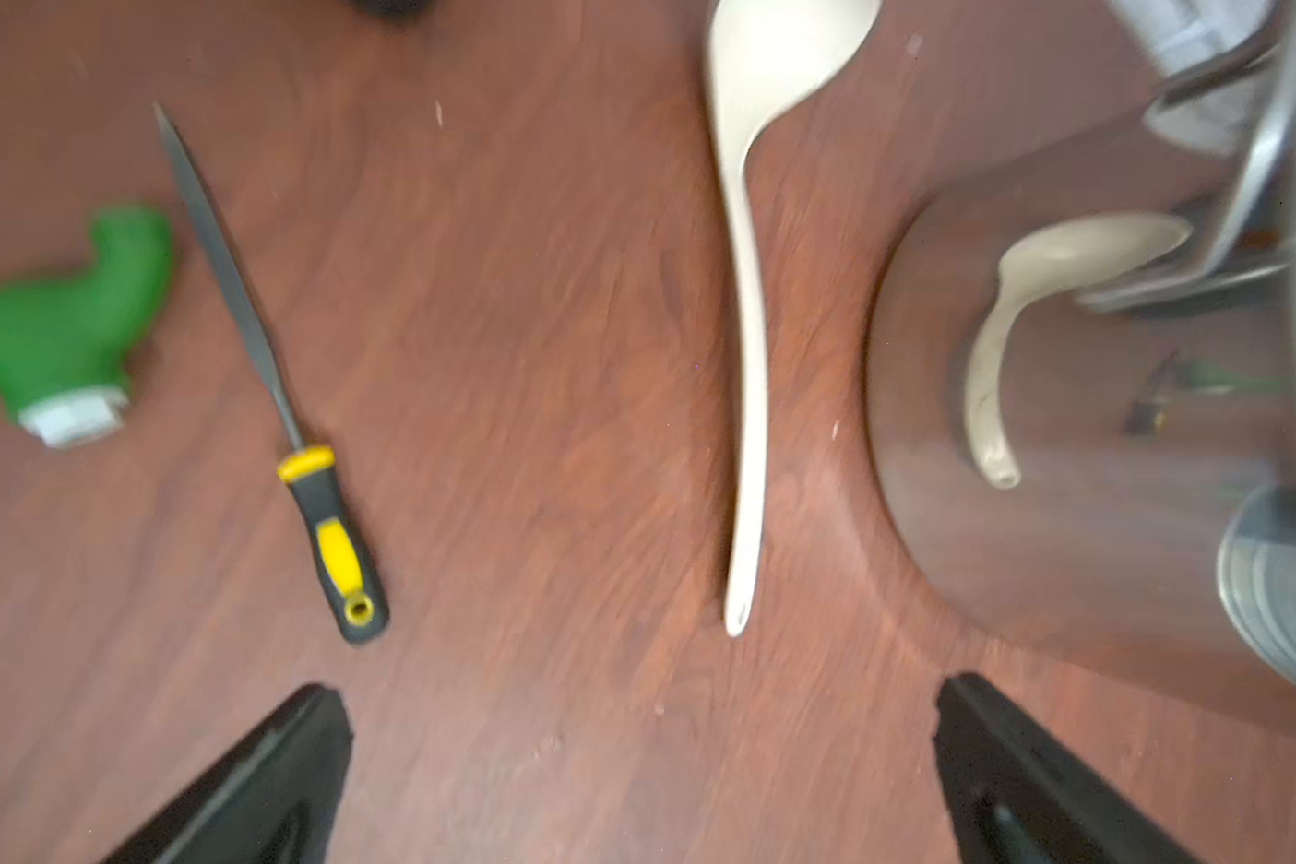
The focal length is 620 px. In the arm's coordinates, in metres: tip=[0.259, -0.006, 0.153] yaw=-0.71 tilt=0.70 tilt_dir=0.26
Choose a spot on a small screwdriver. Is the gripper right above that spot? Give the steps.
Small screwdriver: pixel (305, 470)
Going straight down, the gripper lands at: (480, 533)
Error right in the picture: about -0.054 m
Error up in the picture: about 0.025 m
Picture right, in the arm's axes = (cos(yaw), sin(yaw)) = (cos(-0.71), sin(-0.71)) = (0.758, -0.652)
Picture up, in the arm's axes = (-sin(yaw), cos(yaw)) = (0.652, 0.758)
Move = error right * picture right + error up * picture up = -0.054 * (0.758, -0.652) + 0.025 * (0.652, 0.758) = (-0.025, 0.054) m
Goal = tip + move = (0.259, -0.006) + (-0.025, 0.054) = (0.234, 0.048) m
Distance to move = sqrt((-0.025)^2 + 0.054^2) = 0.060 m
Lined up (within 0.02 m)? 0.060 >= 0.02, so no
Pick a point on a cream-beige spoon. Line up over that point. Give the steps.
Cream-beige spoon: pixel (798, 5)
Going straight down, the gripper lands at: (480, 533)
Error right in the picture: about 0.129 m
Error up in the picture: about 0.206 m
Picture right, in the arm's axes = (cos(yaw), sin(yaw)) = (cos(-0.71), sin(-0.71)) = (0.758, -0.652)
Picture up, in the arm's axes = (-sin(yaw), cos(yaw)) = (0.652, 0.758)
Move = error right * picture right + error up * picture up = 0.129 * (0.758, -0.652) + 0.206 * (0.652, 0.758) = (0.232, 0.072) m
Goal = tip + move = (0.259, -0.006) + (0.232, 0.072) = (0.491, 0.066) m
Distance to move = sqrt(0.232^2 + 0.072^2) = 0.243 m
Lined up already (within 0.02 m)? 0.243 >= 0.02, so no
